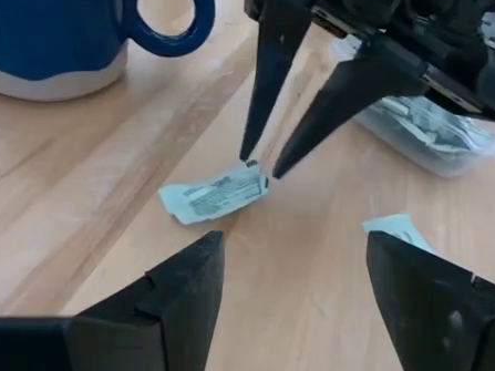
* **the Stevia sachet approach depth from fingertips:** 8.6 centimetres
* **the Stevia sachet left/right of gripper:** left
